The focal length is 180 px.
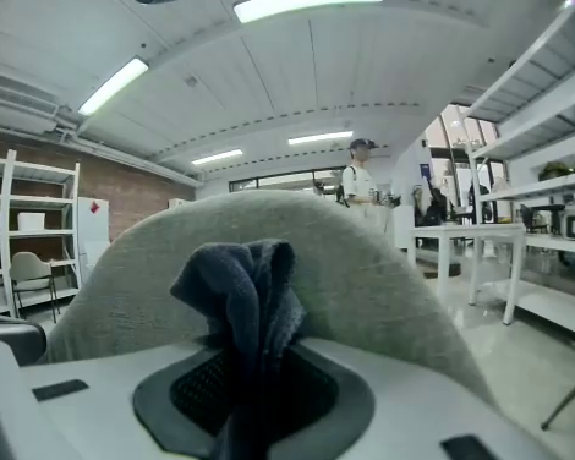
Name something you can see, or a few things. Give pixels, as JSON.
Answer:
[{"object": "cloth", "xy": [245, 300]}]

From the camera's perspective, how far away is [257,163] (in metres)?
5.122

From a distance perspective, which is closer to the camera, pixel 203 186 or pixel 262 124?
pixel 262 124

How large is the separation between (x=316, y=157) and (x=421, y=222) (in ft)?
10.445

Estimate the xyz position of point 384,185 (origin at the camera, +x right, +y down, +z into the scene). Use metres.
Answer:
(2.537, -1.162, 4.593)

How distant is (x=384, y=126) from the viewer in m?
3.505

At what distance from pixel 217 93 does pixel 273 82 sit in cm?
83.5

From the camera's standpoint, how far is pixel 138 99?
6.112 ft

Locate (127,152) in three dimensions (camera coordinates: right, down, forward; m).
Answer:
(-3.550, -1.866, 3.105)

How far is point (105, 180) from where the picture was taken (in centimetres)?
249.1

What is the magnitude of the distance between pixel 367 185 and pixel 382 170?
345.5 centimetres

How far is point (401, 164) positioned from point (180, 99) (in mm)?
5183

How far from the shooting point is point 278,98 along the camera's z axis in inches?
103.13

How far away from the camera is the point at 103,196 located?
244.5 cm

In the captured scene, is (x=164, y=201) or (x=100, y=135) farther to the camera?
(x=164, y=201)

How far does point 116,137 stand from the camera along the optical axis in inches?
97.10

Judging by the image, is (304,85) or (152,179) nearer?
(304,85)

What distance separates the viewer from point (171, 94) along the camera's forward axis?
2020 mm
